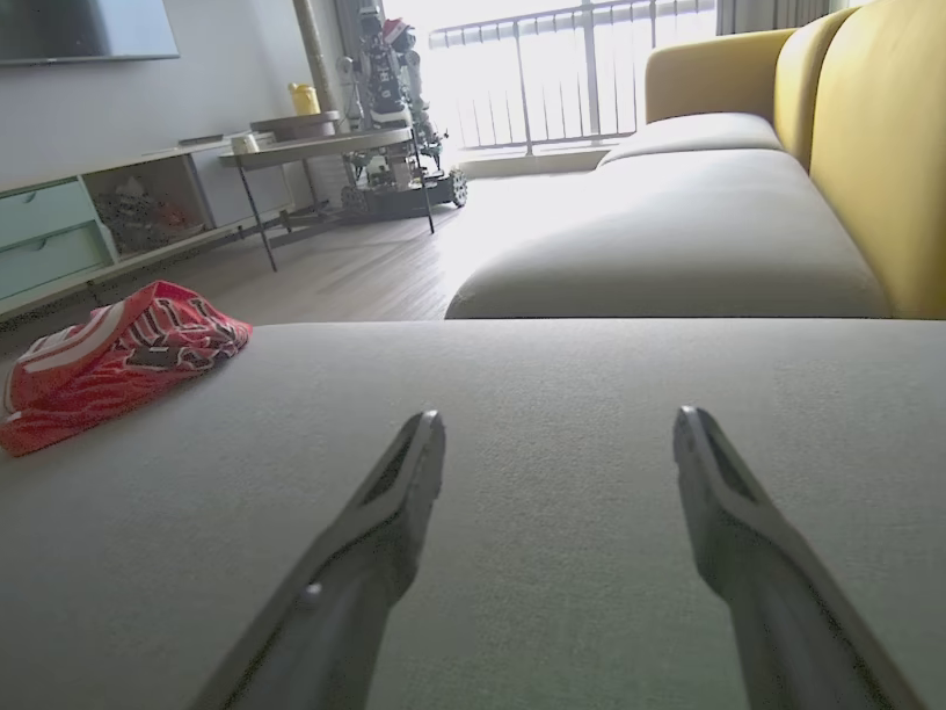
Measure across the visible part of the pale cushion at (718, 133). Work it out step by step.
True size ≈ 46.5 cm
Edge pixels: (623, 142), (772, 129)
Apparent size = sqrt((772 - 623)^2 + (142 - 129)^2) = 150 px
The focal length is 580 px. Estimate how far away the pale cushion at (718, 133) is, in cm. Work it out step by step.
Depth = focal length * true size / apparent size = 580 * 46.5 / 150 = 179.8 cm
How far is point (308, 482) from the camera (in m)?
0.341
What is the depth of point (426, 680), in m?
0.225
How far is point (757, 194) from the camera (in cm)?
99.2
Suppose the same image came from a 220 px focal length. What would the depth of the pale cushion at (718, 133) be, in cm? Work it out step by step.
Depth = focal length * true size / apparent size = 220 * 46.5 / 150 = 68.2 cm
